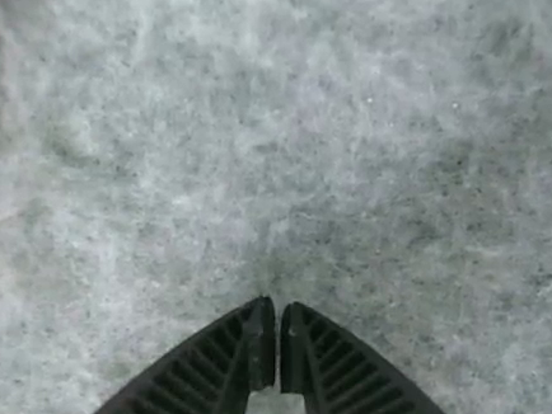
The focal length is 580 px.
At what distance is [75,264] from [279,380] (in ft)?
0.162

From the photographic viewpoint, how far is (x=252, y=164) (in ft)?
0.402

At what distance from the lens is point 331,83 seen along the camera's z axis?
0.122 m

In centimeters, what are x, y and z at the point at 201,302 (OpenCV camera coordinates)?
(-1.6, 2.1, 12.5)

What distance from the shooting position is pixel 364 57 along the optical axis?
12.1 centimetres

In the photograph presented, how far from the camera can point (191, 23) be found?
0.391 ft

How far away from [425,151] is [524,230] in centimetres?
2.9

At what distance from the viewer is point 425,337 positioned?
128 mm

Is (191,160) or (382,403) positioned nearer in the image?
(382,403)

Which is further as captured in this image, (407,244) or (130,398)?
(407,244)

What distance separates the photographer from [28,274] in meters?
0.122

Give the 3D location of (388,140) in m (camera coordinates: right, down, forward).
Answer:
(0.024, -0.014, 0.123)

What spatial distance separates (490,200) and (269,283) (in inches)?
2.05

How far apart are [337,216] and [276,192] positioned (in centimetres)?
1.4

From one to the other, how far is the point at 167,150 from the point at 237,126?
1.5 cm

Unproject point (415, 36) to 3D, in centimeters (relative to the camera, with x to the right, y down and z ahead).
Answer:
(2.9, -3.6, 12.1)

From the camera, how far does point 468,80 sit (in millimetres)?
123

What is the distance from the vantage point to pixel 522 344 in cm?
12.9

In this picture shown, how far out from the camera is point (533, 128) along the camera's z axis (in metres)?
0.125

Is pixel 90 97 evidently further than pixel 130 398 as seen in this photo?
Yes

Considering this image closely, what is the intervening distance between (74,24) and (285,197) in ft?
0.179
